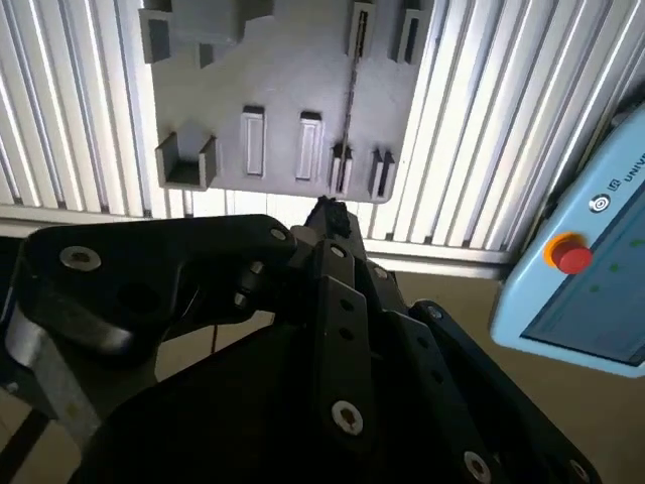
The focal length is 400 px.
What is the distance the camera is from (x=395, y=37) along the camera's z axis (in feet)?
0.969

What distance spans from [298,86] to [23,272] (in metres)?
0.281

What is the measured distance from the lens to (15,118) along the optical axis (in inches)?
13.06

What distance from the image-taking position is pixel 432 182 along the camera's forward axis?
1.202ft

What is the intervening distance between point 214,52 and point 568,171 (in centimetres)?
32.4

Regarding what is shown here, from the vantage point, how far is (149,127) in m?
0.338

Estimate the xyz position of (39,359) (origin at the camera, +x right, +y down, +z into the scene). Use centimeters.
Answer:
(-4.7, 2.0, 6.6)

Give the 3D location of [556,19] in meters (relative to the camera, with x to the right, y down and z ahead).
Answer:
(0.177, -0.167, 0.297)

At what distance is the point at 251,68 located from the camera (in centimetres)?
30.6

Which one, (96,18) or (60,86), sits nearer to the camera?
(96,18)

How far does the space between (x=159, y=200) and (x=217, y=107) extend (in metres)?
0.110

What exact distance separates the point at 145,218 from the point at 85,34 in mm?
167

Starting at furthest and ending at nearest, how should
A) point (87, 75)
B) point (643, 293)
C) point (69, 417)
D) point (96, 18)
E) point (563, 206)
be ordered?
point (643, 293), point (563, 206), point (87, 75), point (96, 18), point (69, 417)

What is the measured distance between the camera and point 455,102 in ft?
1.080

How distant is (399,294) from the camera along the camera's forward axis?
119mm

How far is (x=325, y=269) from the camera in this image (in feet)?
0.341

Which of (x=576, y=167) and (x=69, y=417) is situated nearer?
(x=69, y=417)

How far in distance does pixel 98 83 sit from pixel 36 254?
0.311 m

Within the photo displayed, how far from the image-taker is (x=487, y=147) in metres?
0.349

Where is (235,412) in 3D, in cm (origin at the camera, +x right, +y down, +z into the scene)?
(-1.4, 2.7, 6.3)

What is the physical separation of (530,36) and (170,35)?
273 mm

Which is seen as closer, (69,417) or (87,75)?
(69,417)

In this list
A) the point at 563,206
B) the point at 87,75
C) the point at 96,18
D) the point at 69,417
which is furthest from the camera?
the point at 563,206
